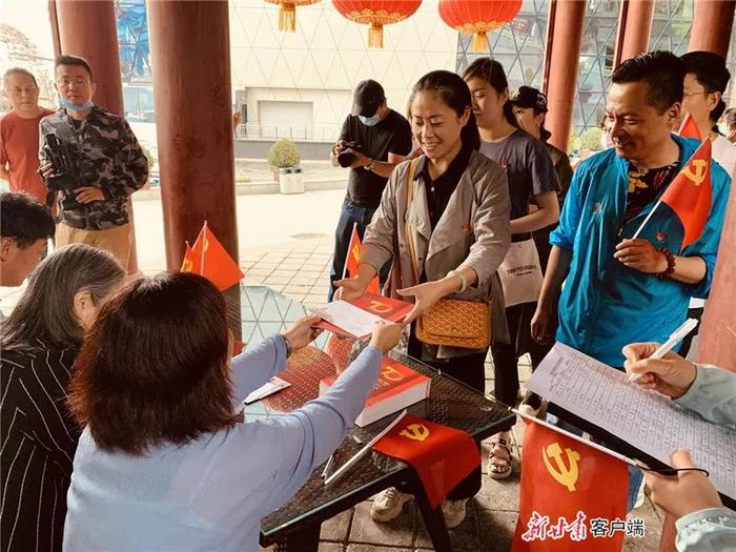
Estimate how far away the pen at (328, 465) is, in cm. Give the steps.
Edges: (333, 455), (323, 480)
Actual size across the line of sight ≈ 6.0 cm
Apparent size = √((333 − 323)² + (480 − 455)²) = 27 px
Focal length ≈ 530 px
Depth = focal length × actual size ÷ apparent size = 530 × 6.0 ÷ 27 = 117.8 cm
